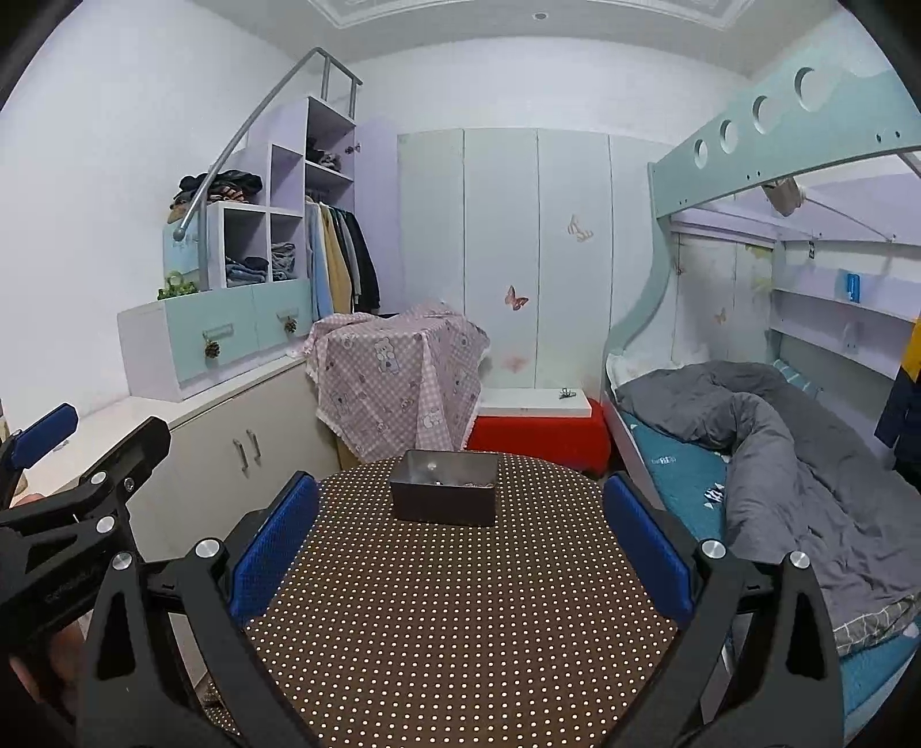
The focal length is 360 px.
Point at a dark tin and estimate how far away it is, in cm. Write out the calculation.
Location: (444, 496)
Edges: (390, 485), (496, 490)
Apparent size = √((496 − 390)² + (490 − 485)²) = 106 px
True size ≈ 13.9 cm
Distance from the camera = focal length × true size ÷ apparent size = 360 × 13.9 ÷ 106 = 47.2 cm
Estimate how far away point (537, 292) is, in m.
1.804
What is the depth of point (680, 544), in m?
0.069
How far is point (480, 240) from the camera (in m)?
1.774
